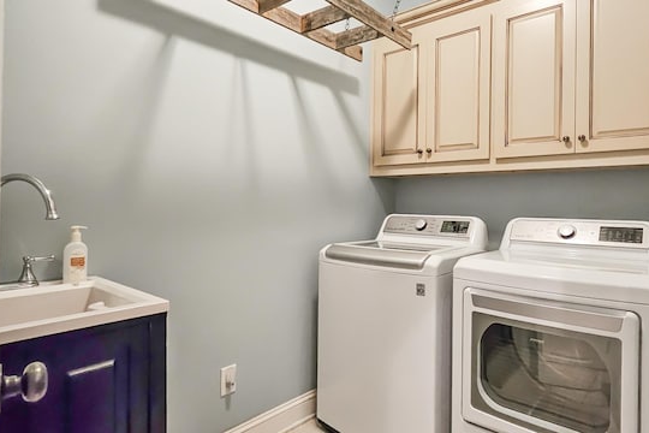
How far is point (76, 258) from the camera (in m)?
1.27
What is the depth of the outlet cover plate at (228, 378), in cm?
178.1
